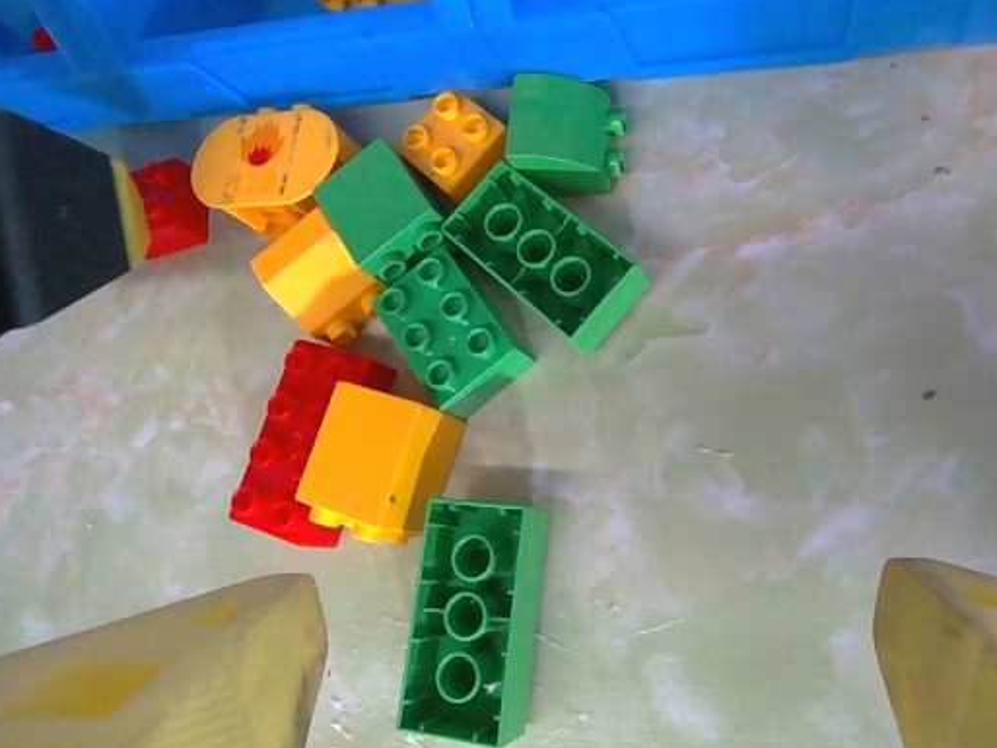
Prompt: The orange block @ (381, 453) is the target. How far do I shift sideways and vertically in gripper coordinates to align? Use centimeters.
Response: 6.2 centimeters left; 6.2 centimeters down

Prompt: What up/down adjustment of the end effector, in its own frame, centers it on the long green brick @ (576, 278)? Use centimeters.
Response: 2.1 centimeters down

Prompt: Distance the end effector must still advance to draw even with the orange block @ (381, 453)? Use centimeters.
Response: approximately 11.7 centimeters

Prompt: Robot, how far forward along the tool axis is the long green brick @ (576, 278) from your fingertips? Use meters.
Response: approximately 0.156 meters

